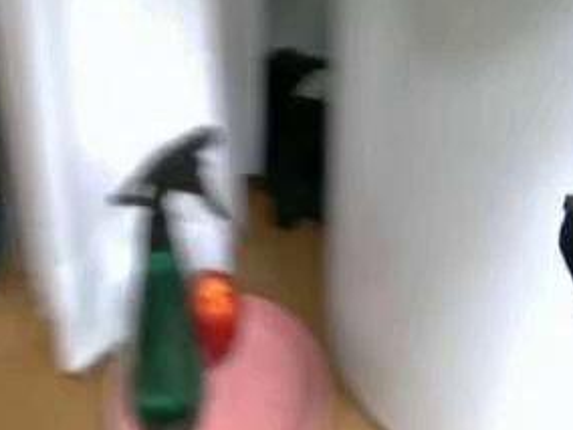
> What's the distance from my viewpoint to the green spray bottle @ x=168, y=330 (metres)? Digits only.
0.599
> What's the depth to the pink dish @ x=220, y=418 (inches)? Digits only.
26.1
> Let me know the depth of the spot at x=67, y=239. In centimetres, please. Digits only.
63.7
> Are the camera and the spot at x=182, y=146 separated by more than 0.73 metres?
nope
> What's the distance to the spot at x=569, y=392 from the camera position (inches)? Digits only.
22.5
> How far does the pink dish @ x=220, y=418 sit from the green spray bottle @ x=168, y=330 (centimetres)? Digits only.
10.7
